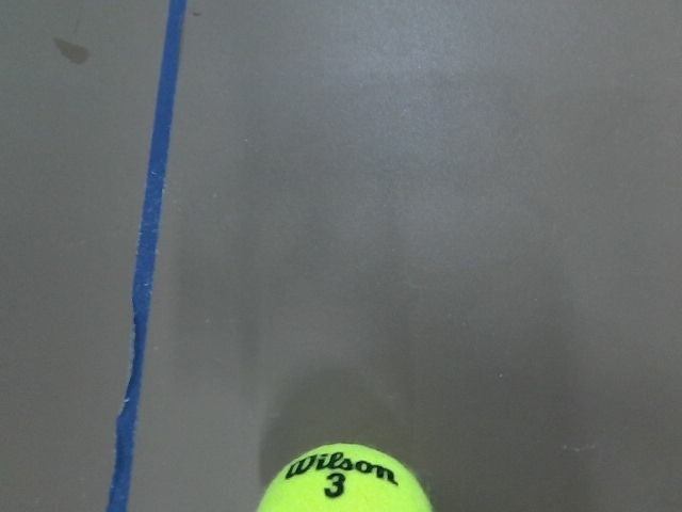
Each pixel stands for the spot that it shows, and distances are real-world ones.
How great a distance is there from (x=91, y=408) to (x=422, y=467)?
161 mm

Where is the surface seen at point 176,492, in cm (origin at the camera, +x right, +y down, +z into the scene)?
(-7.6, 11.0, 22.9)

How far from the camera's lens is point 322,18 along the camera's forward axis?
276mm

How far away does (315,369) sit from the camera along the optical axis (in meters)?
0.236

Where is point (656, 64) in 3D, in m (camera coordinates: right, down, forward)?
(0.166, -0.100, 0.257)

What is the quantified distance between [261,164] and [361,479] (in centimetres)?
16.0

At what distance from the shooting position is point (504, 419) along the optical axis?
22.5 centimetres

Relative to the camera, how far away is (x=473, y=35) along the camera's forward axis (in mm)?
267

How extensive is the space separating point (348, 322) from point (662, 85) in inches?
7.97

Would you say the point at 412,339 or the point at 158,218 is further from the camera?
the point at 158,218

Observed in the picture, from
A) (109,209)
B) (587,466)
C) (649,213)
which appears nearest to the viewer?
(587,466)

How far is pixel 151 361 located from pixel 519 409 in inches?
6.95

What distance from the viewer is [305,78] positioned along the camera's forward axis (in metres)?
0.269

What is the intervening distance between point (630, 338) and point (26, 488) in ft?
0.968

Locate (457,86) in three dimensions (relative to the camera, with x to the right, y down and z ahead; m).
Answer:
(0.063, -0.089, 0.261)

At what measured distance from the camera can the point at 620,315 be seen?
232 millimetres

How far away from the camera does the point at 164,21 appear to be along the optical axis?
283 millimetres

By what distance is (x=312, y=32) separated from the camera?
0.900 ft

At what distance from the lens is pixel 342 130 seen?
10.28 inches

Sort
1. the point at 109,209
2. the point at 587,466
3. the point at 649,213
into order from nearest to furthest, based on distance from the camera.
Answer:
the point at 587,466 → the point at 649,213 → the point at 109,209

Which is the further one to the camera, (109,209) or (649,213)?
(109,209)

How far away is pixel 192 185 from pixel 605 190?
21.1 centimetres
